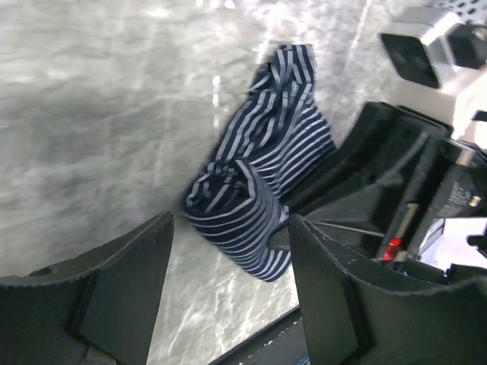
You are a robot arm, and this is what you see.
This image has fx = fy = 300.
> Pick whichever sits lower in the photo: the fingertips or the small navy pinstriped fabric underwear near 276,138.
the fingertips
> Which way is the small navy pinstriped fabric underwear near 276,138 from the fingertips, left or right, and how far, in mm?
right by 28 mm
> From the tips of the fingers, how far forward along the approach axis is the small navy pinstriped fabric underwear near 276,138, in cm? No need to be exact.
7 cm
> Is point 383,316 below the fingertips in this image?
yes
